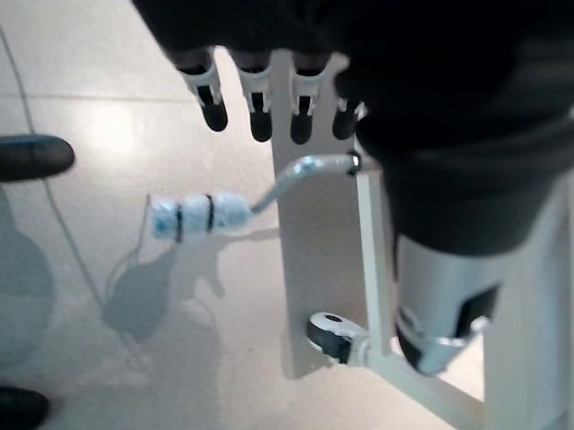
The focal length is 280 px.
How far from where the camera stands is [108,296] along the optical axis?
485 millimetres

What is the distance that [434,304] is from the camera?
0.097 m

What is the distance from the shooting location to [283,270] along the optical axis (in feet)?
2.115

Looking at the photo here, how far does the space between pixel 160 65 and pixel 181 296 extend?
43.4cm

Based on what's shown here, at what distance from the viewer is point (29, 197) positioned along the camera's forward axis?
435 millimetres

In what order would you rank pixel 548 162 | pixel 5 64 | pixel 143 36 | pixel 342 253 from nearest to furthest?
pixel 548 162, pixel 5 64, pixel 143 36, pixel 342 253

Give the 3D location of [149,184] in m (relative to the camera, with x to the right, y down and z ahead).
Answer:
(-0.259, -0.084, 0.511)

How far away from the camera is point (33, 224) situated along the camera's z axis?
43.7cm

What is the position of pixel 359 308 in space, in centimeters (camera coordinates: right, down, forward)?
(18.2, 21.0, 75.7)

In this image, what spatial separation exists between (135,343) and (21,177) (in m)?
0.323

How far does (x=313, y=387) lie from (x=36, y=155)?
0.719 metres

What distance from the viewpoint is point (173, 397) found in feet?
1.776

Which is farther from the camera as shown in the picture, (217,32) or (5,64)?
(5,64)

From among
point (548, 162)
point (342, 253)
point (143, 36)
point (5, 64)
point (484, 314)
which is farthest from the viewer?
point (342, 253)

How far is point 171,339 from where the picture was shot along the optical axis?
0.536m

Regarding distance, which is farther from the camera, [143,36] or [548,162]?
[143,36]

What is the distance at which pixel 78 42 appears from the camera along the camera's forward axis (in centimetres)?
46.2

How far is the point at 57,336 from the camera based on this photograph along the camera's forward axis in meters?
0.454

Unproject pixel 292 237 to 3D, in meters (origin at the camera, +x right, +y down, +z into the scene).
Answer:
(0.002, 0.016, 0.652)

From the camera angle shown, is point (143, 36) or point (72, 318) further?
point (143, 36)

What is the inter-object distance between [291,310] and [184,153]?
410 millimetres

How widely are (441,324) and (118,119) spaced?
1.881ft

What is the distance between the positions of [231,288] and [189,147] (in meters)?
0.296
